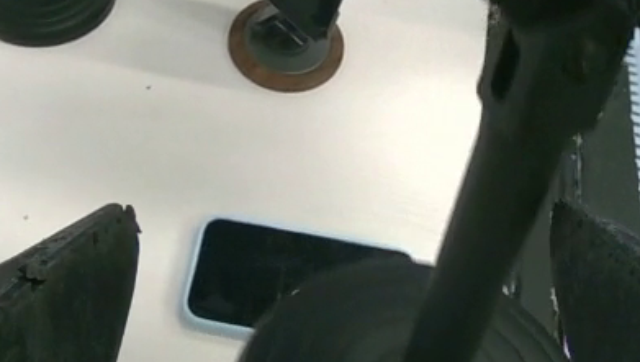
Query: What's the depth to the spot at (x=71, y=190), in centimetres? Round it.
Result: around 49 cm
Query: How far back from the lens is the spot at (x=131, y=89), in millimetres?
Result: around 537 mm
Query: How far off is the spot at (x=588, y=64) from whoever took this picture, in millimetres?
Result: around 114 mm
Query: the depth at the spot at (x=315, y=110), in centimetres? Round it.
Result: around 55 cm
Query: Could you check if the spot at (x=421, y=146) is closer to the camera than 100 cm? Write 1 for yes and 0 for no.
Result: 1
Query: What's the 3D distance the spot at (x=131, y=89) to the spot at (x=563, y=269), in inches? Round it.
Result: around 18 in
